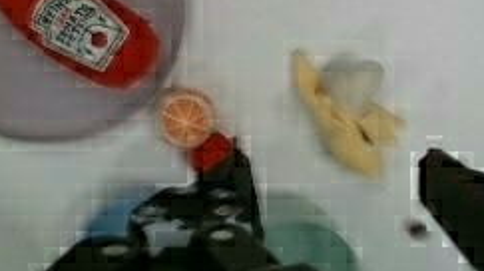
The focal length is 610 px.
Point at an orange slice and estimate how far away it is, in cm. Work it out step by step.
Location: (186, 112)
Opposite edges: (187, 90), (187, 148)
Apparent span = 148 - 90 = 58 px
Physical span: about 5.1 cm
Depth = focal length * physical span / apparent span = 610 * 5.1 / 58 = 53.6 cm
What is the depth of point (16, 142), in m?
0.560
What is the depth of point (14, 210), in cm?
55.8
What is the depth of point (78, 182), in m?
0.560
